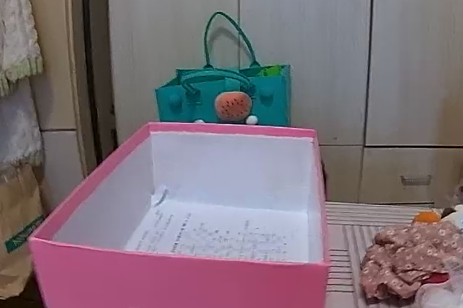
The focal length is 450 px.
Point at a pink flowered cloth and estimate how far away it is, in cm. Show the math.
Location: (401, 257)
Edge pixels: (361, 266), (462, 256)
Apparent size = √((462 - 361)² + (266 - 256)²) = 101 px
Real size ≈ 9.5 cm
Depth = focal length × real size / apparent size = 450 × 9.5 / 101 = 42.3 cm
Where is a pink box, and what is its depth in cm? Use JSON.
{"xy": [197, 227], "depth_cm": 51.6}
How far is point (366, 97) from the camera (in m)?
1.213
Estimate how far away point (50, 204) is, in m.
1.400
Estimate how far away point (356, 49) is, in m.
1.150
